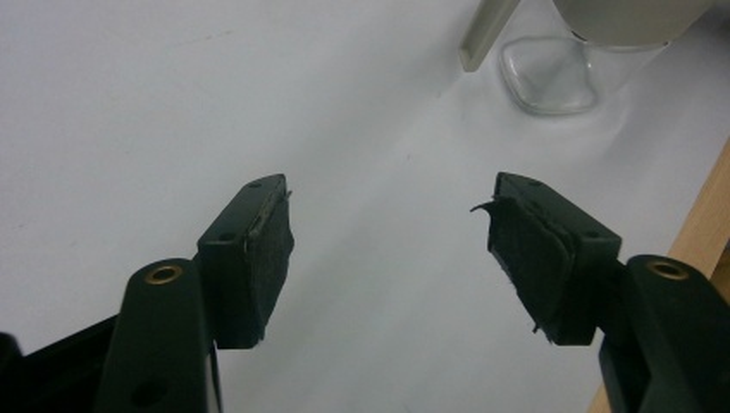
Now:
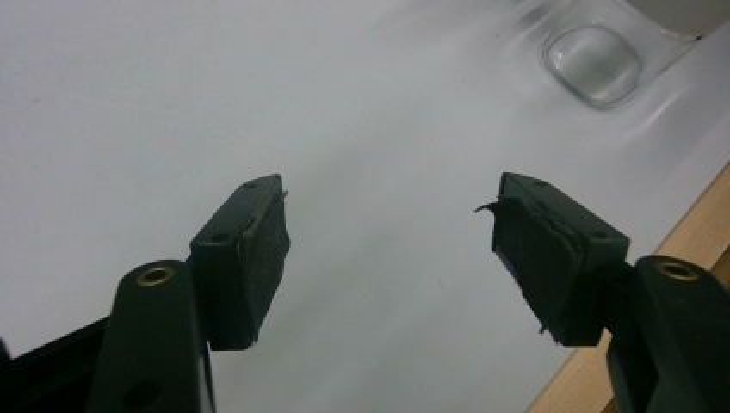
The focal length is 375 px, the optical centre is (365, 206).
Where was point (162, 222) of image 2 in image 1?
hidden
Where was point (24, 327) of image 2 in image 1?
out of view
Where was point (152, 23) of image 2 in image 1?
[43, 141]
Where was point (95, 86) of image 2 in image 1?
out of view
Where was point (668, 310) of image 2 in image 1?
on the gripper
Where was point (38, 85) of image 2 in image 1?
out of view
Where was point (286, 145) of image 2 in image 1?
hidden
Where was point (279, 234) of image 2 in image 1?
on the gripper
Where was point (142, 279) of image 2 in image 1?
on the gripper
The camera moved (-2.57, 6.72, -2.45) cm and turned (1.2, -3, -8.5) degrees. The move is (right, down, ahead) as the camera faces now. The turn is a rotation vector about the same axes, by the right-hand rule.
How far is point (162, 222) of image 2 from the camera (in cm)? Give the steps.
Same point in image 1: hidden, so can't triangulate
Depth by eye ≈ 20.9 cm
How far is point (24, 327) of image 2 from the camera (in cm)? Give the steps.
Same point in image 1: out of view, so can't triangulate
Depth by eye ≈ 18.3 cm
